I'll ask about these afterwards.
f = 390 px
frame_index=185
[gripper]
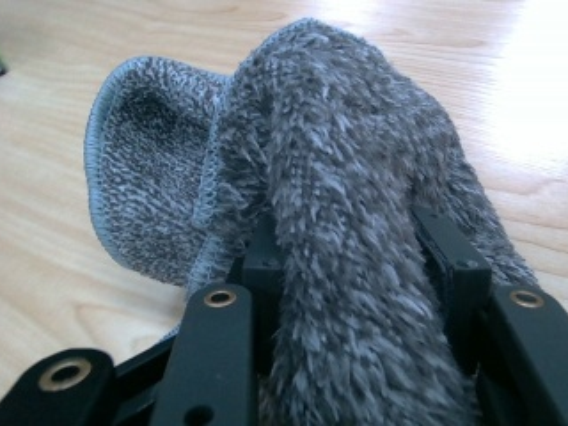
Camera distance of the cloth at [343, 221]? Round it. 3 in
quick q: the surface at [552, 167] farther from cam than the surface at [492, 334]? yep
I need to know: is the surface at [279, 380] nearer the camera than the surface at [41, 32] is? yep
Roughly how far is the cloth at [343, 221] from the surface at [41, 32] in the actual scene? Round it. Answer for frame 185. 14 in
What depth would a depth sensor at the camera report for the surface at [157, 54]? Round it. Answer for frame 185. 11 in
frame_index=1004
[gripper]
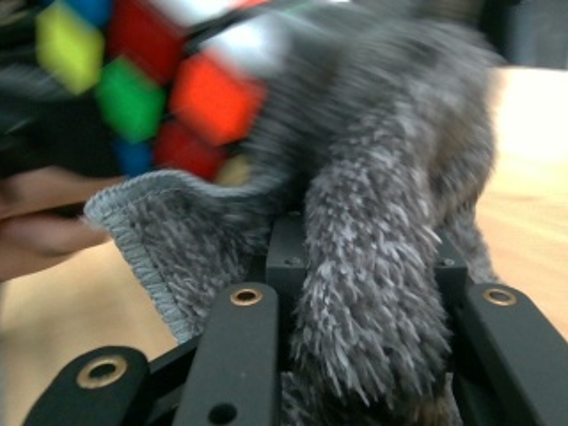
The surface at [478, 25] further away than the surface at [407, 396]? yep
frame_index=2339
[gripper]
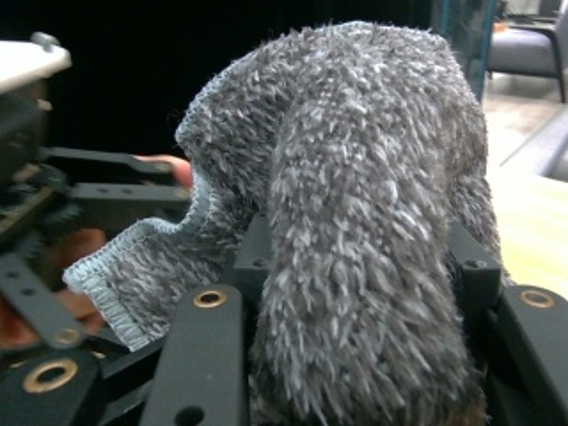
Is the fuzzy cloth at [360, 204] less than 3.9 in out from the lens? yep
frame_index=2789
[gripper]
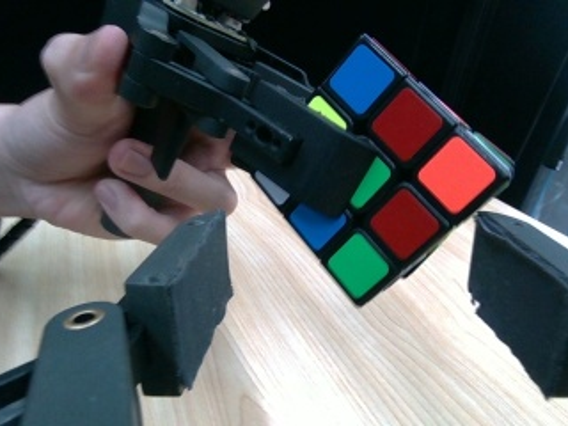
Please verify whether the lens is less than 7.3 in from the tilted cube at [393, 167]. yep
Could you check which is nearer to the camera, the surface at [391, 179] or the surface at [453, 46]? the surface at [391, 179]
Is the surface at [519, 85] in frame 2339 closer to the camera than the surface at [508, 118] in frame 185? nope
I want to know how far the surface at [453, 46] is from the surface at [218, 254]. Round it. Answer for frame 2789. 60 in
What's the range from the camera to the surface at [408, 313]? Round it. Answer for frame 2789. 12 in
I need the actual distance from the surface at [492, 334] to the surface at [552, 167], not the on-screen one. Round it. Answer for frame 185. 5 in
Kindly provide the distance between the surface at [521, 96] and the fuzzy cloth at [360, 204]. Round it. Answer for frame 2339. 132 in
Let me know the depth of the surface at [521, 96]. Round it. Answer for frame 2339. 109 in
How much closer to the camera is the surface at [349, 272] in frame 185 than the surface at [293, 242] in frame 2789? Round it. 12 in
